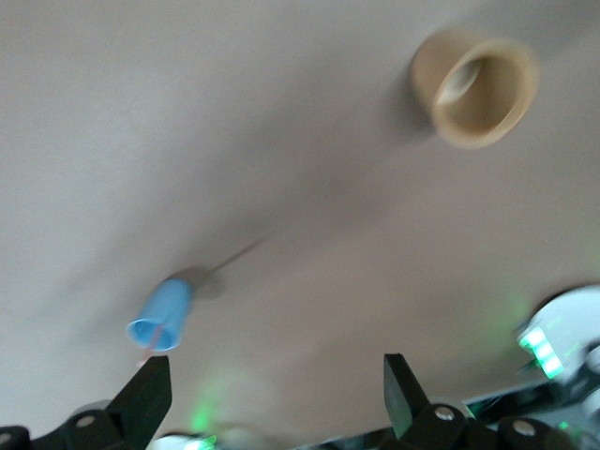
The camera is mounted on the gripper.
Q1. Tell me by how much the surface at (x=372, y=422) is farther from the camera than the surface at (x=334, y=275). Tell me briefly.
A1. In this image, the surface at (x=372, y=422) is behind the surface at (x=334, y=275) by roughly 28.6 centimetres.

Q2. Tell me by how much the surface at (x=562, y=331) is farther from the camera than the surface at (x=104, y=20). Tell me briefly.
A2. In this image, the surface at (x=562, y=331) is behind the surface at (x=104, y=20) by roughly 16.6 centimetres.

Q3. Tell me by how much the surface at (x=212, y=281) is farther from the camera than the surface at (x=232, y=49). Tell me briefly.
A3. In this image, the surface at (x=212, y=281) is behind the surface at (x=232, y=49) by roughly 22.5 centimetres.

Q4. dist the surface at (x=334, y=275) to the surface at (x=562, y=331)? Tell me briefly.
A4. The straight-line distance between the surface at (x=334, y=275) and the surface at (x=562, y=331) is 37.0 centimetres.

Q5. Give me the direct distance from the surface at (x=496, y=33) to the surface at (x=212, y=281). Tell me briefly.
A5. The Euclidean distance from the surface at (x=496, y=33) to the surface at (x=212, y=281) measures 53.5 centimetres.

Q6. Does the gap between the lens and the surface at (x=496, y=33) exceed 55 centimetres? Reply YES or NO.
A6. NO

